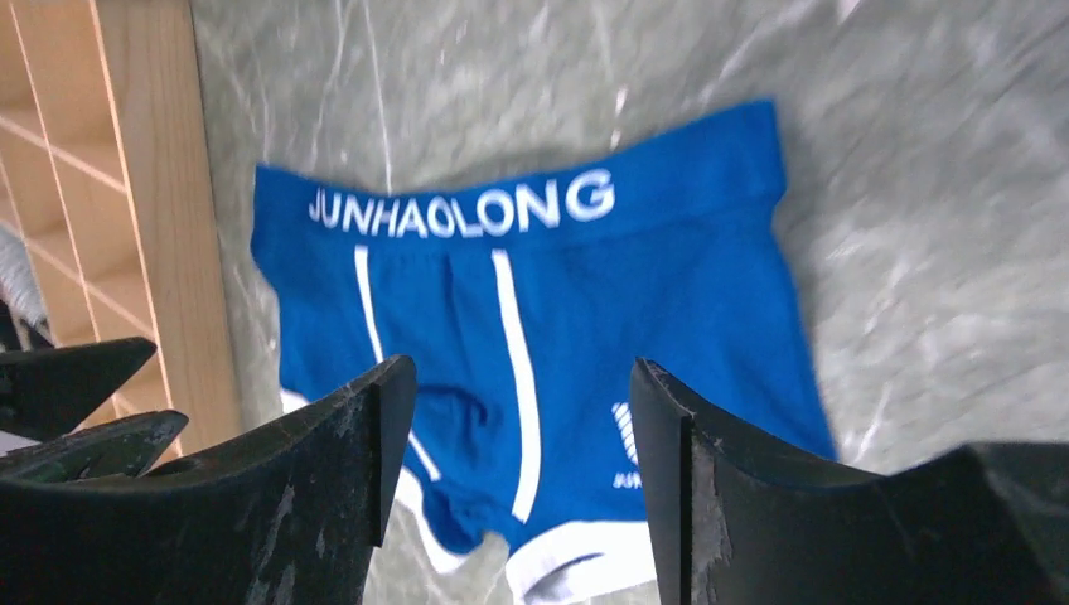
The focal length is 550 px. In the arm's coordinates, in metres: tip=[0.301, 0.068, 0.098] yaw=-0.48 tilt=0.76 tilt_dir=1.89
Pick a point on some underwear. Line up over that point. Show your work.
Underwear: pixel (654, 303)
Going straight down, the gripper lands at: (644, 288)
Offset right in the image ≈ 0.003 m
Offset up in the image ≈ -0.006 m
Image right, in the arm's axes = (cos(yaw), sin(yaw)) = (cos(-0.48), sin(-0.48)) = (0.887, -0.462)
Image up, in the arm's axes = (-sin(yaw), cos(yaw)) = (0.462, 0.887)
Move = offset right × image right + offset up × image up = 0.003 × (0.887, -0.462) + (-0.006) × (0.462, 0.887) = (0.000, -0.007) m
Target = tip + move = (0.301, 0.068) + (0.000, -0.007) = (0.301, 0.061) m
Distance to move = √(0.000² + (-0.007)²) = 0.007 m
Lined up already (within 0.02 m)? 0.007 < 0.02, so yes
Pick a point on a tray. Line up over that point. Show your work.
Tray: pixel (150, 188)
Going straight down, the gripper lands at: (644, 288)
Offset right in the image ≈ -0.324 m
Offset up in the image ≈ 0.013 m
Image right, in the arm's axes = (cos(yaw), sin(yaw)) = (cos(-0.48), sin(-0.48)) = (0.887, -0.462)
Image up, in the arm's axes = (-sin(yaw), cos(yaw)) = (0.462, 0.887)
Move = offset right × image right + offset up × image up = -0.324 × (0.887, -0.462) + 0.013 × (0.462, 0.887) = (-0.281, 0.161) m
Target = tip + move = (0.301, 0.068) + (-0.281, 0.161) = (0.020, 0.229) m
Distance to move = √((-0.281)² + 0.161²) = 0.324 m
Lined up already (within 0.02 m)? 0.324 ≥ 0.02, so no
